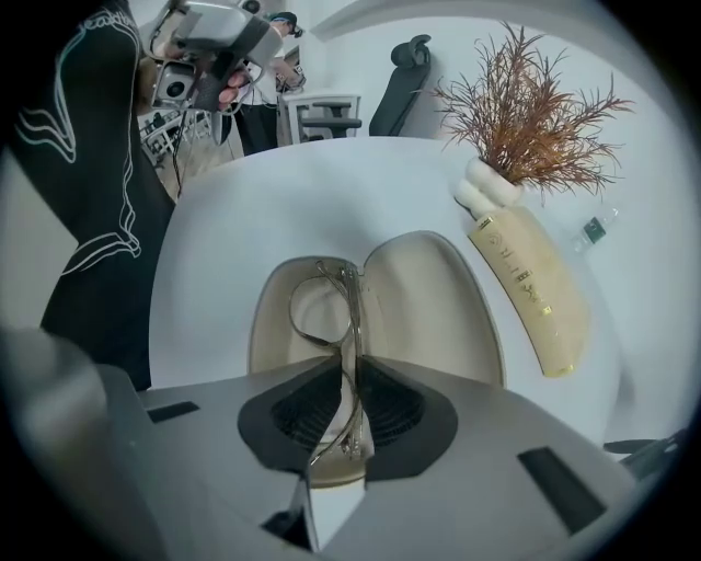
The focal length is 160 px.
Prompt: depth from camera for the spot at [291, 159]
Use a full sentence.
Response: The estimated depth of the spot at [291, 159] from the camera is 277mm.

Prompt: If you stretched a string from the spot at [291, 159] straight to the spot at [415, 220], how long would it be? Use a full sentence.
Response: The segment joining the spot at [291, 159] and the spot at [415, 220] has a length of 266mm.

Prompt: Tell me the distance from the camera to the spot at [344, 209]. Use a full sentence.
Response: Looking through the camera, the spot at [344, 209] is about 214mm away.

